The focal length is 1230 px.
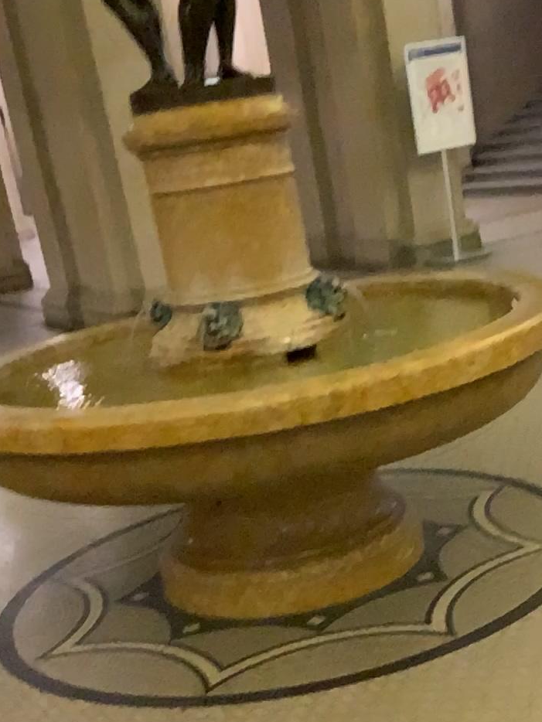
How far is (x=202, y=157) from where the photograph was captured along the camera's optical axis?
368 cm

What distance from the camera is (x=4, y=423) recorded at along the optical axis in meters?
3.32

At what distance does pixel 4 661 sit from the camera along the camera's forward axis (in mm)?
3675

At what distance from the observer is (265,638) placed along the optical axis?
3491 mm

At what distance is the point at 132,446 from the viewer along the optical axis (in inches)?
121

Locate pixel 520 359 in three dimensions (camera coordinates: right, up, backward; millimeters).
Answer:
(696, 5, -3407)

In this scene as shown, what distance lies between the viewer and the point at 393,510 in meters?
4.22

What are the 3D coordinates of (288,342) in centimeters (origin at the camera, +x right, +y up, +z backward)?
(5, 5, -373)

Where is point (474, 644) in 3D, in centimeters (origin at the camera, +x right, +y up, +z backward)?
(55, -76, -323)

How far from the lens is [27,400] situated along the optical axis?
351cm

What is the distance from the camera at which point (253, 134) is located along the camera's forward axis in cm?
367

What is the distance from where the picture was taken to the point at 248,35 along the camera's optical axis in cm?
373

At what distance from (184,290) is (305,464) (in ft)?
2.85
